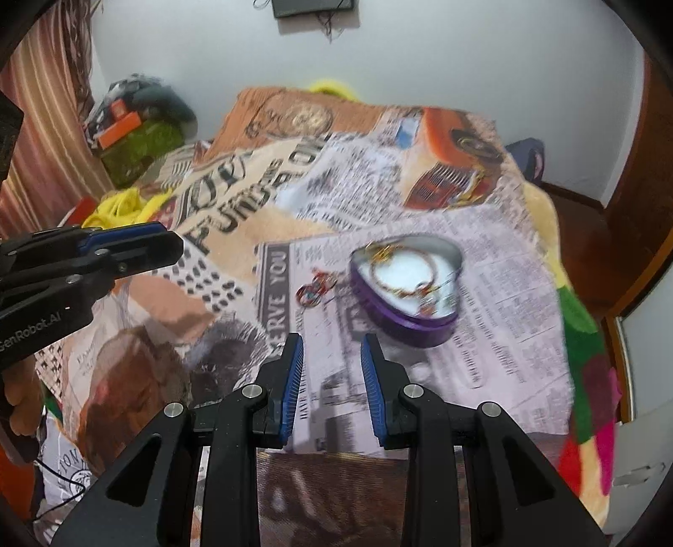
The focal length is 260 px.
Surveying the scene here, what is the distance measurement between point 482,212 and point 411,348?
0.215 metres

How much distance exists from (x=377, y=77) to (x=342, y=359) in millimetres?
1400

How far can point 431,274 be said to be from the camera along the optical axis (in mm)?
207

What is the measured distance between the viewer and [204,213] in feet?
0.988

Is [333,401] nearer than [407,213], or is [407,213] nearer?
[333,401]

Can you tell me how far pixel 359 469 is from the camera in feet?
0.405

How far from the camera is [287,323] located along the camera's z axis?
8.38 inches

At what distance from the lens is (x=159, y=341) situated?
6.72 inches

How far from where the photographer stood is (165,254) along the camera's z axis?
0.117 metres

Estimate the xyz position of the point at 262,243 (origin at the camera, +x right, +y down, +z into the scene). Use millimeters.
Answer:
(-72, -38, 278)

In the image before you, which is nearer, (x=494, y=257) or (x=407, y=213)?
(x=494, y=257)

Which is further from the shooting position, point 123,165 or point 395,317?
point 123,165

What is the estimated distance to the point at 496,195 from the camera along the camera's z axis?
0.312 meters

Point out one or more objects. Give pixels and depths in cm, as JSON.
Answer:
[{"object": "purple heart-shaped tin", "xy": [406, 288], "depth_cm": 19.9}, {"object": "newsprint-patterned blanket", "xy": [496, 336], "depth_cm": 17.7}]

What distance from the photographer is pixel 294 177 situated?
34.6cm

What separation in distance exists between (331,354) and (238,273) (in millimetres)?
125

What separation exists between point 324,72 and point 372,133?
2.871 ft

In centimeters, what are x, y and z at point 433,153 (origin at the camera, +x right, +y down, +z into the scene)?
(23.8, -28.0, 50.4)
